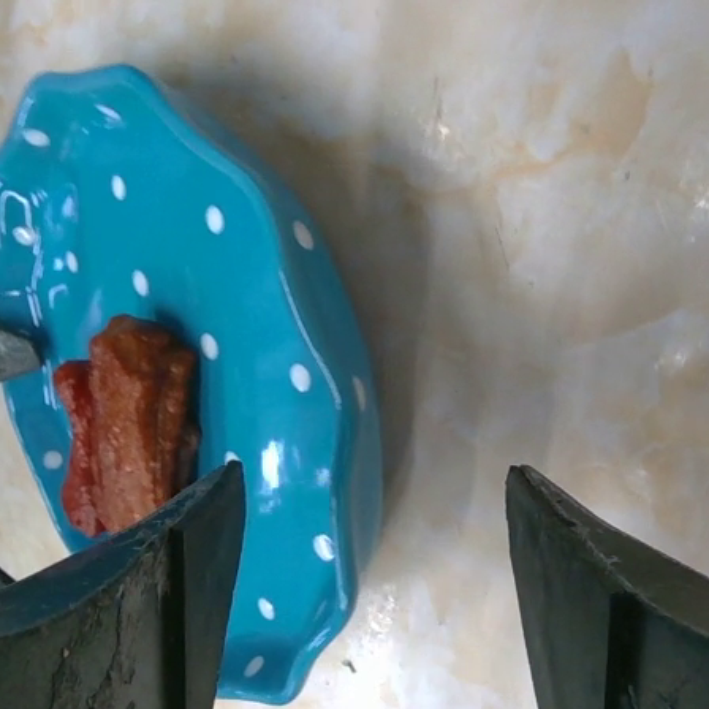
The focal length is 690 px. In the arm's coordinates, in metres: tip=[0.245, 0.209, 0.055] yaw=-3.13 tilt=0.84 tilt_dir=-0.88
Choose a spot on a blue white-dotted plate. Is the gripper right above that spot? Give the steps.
Blue white-dotted plate: pixel (147, 225)
Where the gripper would land: (466, 430)
Gap right in the image ≈ -0.096 m
Gap up in the image ≈ 0.051 m
Image right, in the arm's axes = (cos(yaw), sin(yaw)) = (cos(-3.13), sin(-3.13)) = (-1.000, -0.012)
Image up, in the arm's axes = (-sin(yaw), cos(yaw)) = (0.012, -1.000)
Move = gap right × image right + gap up × image up = -0.096 × (-1.000, -0.012) + 0.051 × (0.012, -1.000) = (0.097, -0.050) m
Target = tip + move = (0.245, 0.209) + (0.097, -0.050) = (0.342, 0.159) m
Length of the move = √(0.097² + (-0.050)²) = 0.109 m
Lined up (within 0.02 m)? 0.109 ≥ 0.02, so no
